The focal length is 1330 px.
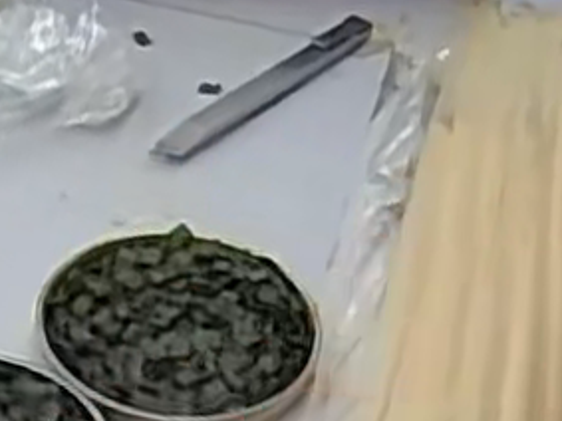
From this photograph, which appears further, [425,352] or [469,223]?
[469,223]

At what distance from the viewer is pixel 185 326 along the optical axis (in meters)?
0.382

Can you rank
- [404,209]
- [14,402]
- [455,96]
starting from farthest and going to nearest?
[455,96], [404,209], [14,402]

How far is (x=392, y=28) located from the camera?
558 millimetres

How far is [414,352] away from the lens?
0.395m

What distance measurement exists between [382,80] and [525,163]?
0.235ft

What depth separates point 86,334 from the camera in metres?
0.372

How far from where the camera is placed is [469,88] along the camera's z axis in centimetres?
52.2

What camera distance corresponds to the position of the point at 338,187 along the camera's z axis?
1.510ft

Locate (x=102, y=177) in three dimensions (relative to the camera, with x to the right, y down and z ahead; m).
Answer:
(-0.060, -0.011, 0.445)

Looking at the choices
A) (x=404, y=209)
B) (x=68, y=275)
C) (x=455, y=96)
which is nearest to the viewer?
(x=68, y=275)

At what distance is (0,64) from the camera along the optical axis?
1.490 ft

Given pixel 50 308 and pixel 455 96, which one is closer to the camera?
pixel 50 308

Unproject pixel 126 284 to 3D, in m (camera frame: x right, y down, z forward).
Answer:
(-0.046, 0.022, 0.392)

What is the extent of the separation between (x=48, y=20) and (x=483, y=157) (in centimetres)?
16.4

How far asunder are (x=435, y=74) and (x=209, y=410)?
210 millimetres

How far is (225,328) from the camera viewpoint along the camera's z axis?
0.375 meters

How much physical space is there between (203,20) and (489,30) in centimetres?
12.5

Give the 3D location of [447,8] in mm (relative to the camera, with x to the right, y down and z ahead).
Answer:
(74, -89, 583)

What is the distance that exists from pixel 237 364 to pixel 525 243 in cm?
13.0

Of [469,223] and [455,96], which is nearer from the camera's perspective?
[469,223]

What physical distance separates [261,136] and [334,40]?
0.272 ft

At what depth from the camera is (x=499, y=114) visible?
507 millimetres
